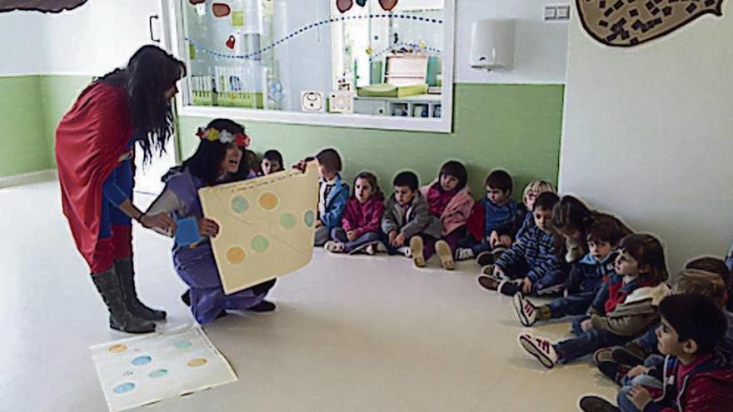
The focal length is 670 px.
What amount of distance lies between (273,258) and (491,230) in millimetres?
1532

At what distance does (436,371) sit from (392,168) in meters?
2.13

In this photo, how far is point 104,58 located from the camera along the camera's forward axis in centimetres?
588

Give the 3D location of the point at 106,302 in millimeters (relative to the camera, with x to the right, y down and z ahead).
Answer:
(-1145, 425, 2951)

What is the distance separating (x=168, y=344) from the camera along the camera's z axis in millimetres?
2836

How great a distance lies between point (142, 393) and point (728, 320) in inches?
82.5

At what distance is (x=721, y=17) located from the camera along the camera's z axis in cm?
302

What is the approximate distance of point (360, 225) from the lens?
4277 mm

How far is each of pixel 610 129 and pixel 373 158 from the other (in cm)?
170

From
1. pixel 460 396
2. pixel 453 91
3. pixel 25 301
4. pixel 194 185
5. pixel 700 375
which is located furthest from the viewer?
pixel 453 91

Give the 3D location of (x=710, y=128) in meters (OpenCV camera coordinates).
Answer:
(1.60, -0.36, 3.12)

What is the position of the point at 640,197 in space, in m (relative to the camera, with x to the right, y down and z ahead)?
(1.37, -0.04, 3.35)

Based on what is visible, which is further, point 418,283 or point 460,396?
point 418,283

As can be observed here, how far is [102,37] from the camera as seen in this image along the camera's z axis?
5.84m

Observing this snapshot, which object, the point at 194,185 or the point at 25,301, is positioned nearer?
the point at 194,185

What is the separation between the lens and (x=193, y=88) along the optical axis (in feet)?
18.0

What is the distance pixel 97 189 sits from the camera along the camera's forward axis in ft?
8.75

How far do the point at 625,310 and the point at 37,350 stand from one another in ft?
7.90

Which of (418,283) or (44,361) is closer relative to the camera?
(44,361)

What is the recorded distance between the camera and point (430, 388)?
247 centimetres

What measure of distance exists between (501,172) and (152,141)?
209 cm

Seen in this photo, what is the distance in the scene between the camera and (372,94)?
4.64 meters

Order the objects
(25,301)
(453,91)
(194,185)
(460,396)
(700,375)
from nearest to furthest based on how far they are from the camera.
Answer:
1. (700,375)
2. (460,396)
3. (194,185)
4. (25,301)
5. (453,91)
